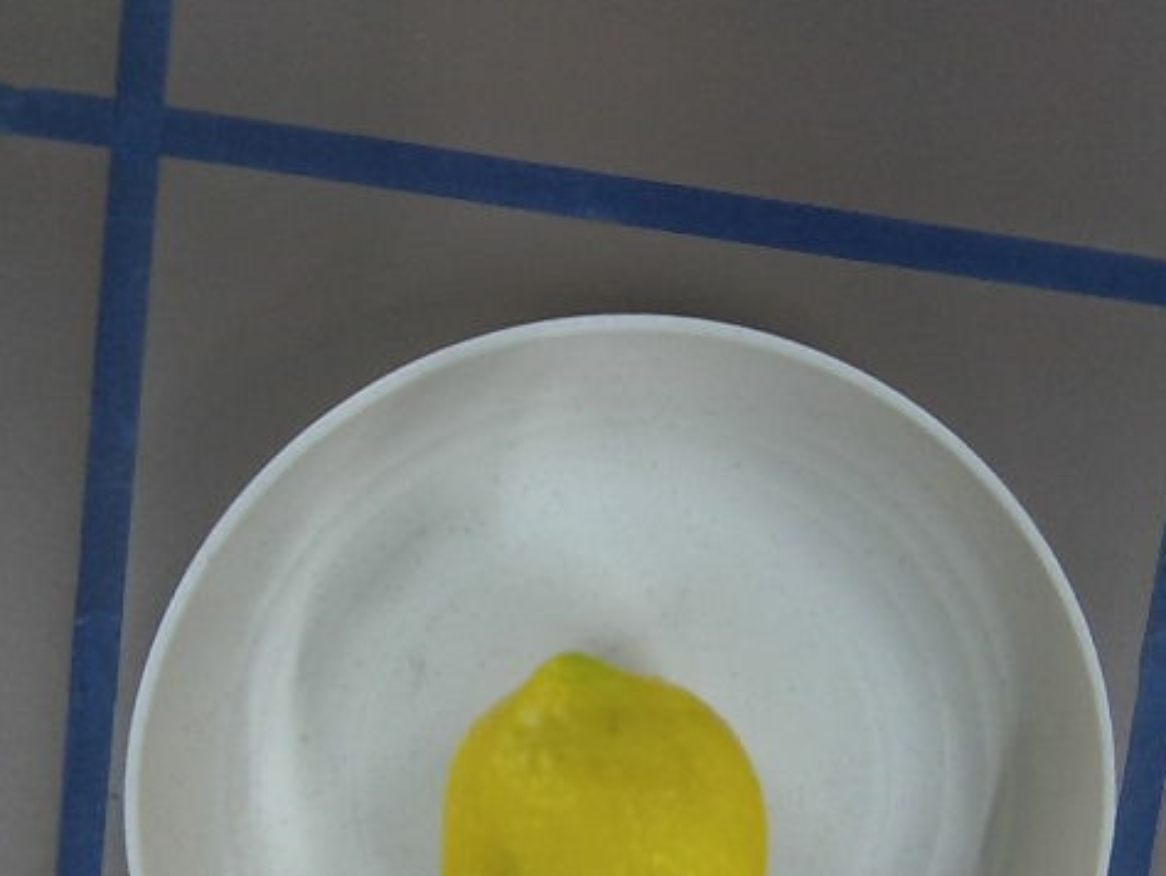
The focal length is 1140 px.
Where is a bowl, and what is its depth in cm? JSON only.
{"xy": [690, 500], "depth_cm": 24.3}
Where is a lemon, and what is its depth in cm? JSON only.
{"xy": [603, 825], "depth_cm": 19.0}
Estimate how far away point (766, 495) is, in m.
0.243
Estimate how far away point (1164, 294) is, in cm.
24.6
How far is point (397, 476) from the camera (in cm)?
23.3
